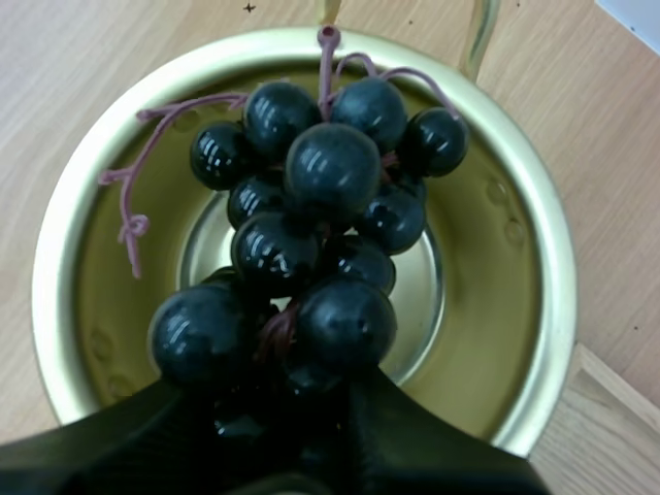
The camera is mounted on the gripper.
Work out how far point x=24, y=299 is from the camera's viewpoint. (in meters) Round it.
0.18 meters
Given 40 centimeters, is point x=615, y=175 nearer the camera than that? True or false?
True
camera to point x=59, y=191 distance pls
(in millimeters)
115 millimeters
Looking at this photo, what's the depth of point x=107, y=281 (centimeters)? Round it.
13 centimeters
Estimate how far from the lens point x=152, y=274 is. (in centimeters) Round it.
16 centimeters
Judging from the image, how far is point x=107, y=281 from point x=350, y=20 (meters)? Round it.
0.16 meters
